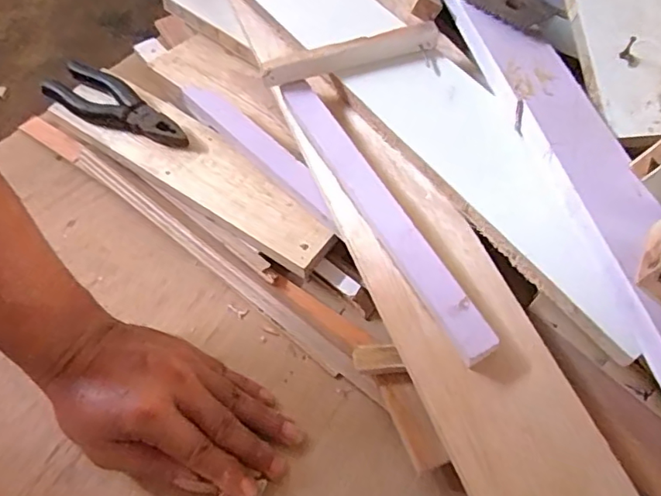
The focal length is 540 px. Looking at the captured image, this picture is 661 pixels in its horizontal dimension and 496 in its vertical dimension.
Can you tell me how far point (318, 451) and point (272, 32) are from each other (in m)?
0.357

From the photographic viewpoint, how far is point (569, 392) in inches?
12.60

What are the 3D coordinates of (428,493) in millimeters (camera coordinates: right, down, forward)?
(67, 165, 362)

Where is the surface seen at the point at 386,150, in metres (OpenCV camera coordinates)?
(0.044, -0.076, 0.421)

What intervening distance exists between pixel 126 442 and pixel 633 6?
0.481 m

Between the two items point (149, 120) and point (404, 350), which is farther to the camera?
point (149, 120)

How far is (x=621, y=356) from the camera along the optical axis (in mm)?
313

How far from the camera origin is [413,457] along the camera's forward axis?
0.360 m

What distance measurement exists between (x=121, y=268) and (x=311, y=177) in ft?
0.585

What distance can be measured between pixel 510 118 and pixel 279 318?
0.754ft

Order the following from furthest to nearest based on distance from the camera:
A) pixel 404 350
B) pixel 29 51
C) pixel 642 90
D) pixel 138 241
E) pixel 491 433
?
pixel 29 51
pixel 138 241
pixel 642 90
pixel 404 350
pixel 491 433

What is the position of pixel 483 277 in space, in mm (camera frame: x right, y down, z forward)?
(104, 20, 363)

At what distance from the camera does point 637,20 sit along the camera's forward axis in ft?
1.324

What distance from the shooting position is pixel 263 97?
1.639ft

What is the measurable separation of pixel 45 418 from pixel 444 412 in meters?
0.281

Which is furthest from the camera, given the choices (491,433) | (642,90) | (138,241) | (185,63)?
(185,63)

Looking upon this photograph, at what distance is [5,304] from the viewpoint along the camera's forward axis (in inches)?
12.56

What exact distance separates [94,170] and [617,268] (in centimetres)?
43.3

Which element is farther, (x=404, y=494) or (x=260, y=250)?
(x=260, y=250)

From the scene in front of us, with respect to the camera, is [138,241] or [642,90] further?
[138,241]

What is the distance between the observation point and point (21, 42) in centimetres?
179.8

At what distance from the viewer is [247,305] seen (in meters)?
0.438

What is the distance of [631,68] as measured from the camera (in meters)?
0.394
